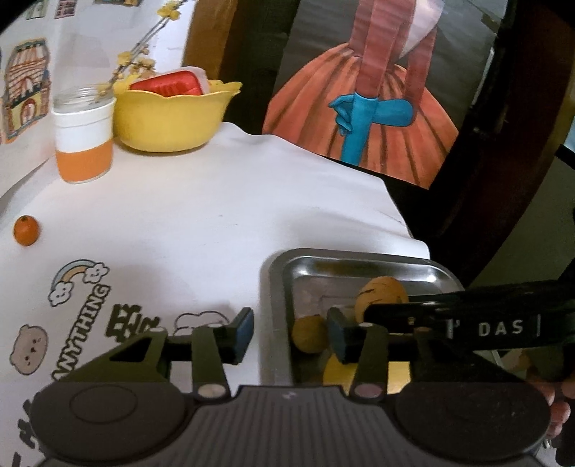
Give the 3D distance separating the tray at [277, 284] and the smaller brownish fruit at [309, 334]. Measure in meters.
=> 0.056
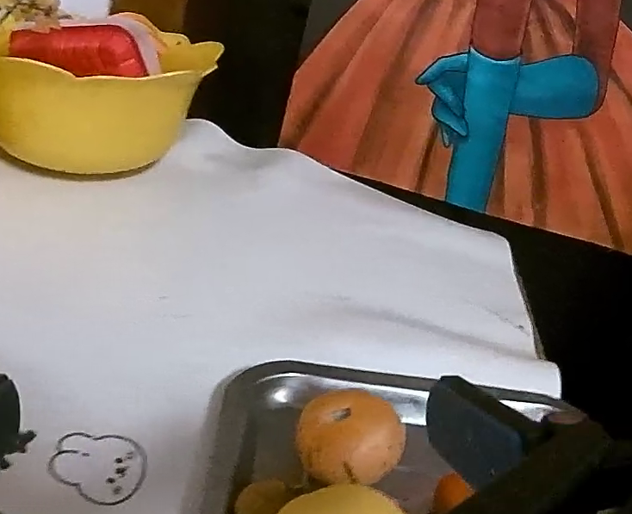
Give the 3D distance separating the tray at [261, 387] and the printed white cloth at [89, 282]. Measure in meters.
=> 0.128
